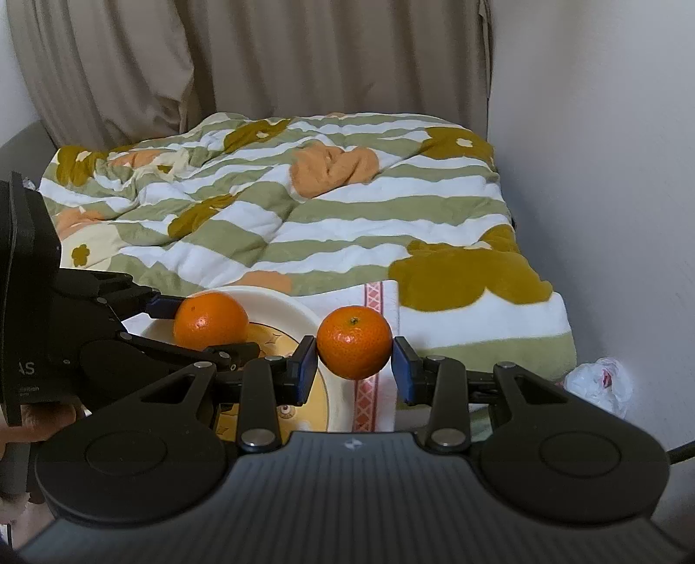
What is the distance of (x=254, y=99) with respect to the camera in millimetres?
1193

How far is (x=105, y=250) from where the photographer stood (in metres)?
0.661

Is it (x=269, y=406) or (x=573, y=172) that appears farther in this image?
(x=573, y=172)

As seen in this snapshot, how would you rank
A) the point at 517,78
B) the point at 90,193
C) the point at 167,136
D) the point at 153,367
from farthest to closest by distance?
the point at 167,136 > the point at 90,193 > the point at 517,78 > the point at 153,367

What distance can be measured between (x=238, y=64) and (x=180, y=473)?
138.3 cm

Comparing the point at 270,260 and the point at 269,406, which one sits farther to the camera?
the point at 270,260

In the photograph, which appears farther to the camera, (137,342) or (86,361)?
(137,342)

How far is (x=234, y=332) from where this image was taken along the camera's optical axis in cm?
21.8

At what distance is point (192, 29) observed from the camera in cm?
89.6

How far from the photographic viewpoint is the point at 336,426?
185mm

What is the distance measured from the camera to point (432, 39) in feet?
3.181

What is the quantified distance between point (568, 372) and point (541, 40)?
755 mm

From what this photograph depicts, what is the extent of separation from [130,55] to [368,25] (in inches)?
38.92

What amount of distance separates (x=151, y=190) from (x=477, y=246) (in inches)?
34.44

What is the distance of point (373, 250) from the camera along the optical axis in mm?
527

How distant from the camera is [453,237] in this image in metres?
0.594

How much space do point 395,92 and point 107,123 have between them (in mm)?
1314

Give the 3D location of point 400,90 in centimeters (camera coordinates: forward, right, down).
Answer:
(115.0, 19.3, -70.7)

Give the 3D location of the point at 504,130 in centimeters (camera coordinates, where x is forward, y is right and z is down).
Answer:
(91.6, 50.0, -44.8)

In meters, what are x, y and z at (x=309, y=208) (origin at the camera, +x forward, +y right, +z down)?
(0.722, -0.097, -0.133)

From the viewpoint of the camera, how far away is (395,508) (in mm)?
40

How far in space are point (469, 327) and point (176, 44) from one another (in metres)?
1.318

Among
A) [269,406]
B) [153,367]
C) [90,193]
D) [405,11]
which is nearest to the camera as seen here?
[269,406]
